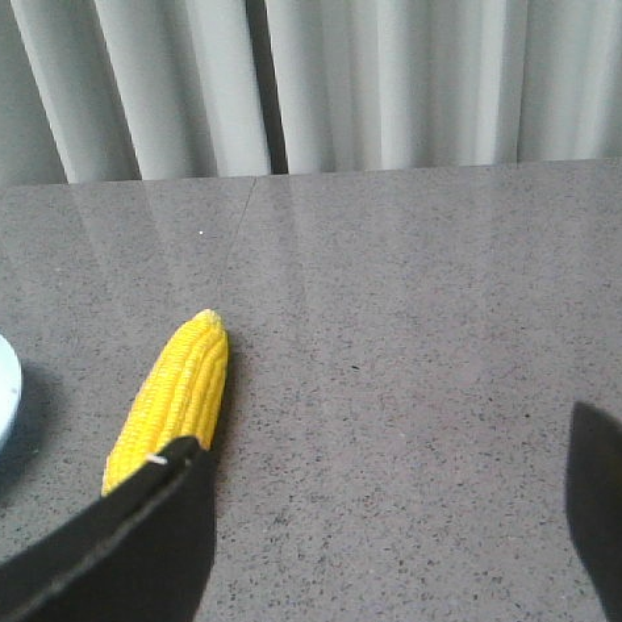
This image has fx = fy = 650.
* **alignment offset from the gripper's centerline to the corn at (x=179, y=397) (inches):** left 4.8, then down 4.6
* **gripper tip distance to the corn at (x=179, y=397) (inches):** 11.5
